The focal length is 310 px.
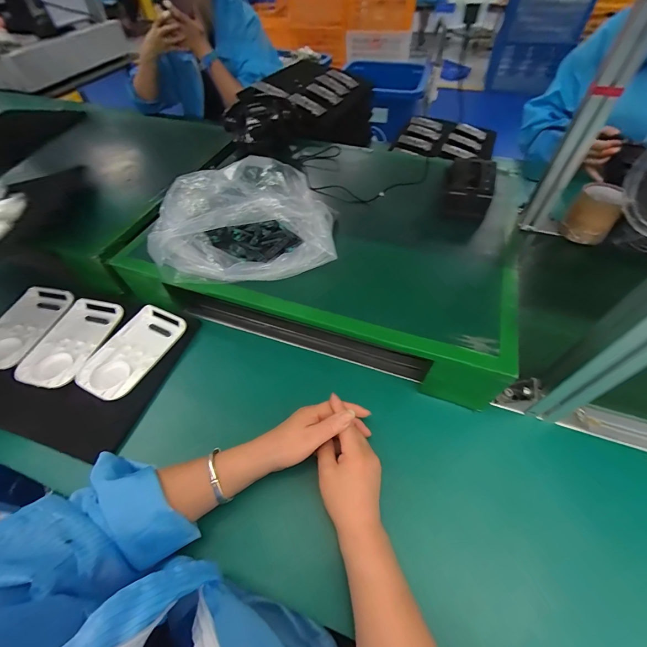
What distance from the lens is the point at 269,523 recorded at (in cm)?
37.6

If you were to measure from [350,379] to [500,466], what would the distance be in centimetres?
23.6

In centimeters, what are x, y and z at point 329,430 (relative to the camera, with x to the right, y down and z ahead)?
(0.7, 12.3, 35.9)

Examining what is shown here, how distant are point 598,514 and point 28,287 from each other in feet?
3.095

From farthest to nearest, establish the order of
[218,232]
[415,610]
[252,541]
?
1. [218,232]
2. [252,541]
3. [415,610]

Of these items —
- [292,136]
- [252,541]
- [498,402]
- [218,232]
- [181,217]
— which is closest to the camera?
[252,541]

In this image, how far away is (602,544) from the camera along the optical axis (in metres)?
0.373

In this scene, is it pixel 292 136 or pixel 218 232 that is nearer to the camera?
pixel 218 232

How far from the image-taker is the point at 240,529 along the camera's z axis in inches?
14.69

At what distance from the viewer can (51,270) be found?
571 millimetres

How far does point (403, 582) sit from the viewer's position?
30.0cm

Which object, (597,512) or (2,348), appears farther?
(2,348)

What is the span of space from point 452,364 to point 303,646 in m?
0.371

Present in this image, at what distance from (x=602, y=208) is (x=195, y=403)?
2.646 feet

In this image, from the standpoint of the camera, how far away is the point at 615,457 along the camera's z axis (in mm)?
409

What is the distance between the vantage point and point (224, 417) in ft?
1.533

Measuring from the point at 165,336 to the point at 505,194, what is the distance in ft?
2.261

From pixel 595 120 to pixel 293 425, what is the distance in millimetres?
690

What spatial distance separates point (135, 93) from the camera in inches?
48.37

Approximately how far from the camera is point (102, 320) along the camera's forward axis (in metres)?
0.545

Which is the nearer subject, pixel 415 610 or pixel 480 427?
pixel 415 610

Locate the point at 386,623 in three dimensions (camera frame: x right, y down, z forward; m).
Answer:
(0.056, 0.264, 0.277)

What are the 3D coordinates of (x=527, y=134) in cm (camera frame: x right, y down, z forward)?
(64.0, -59.3, 98.7)
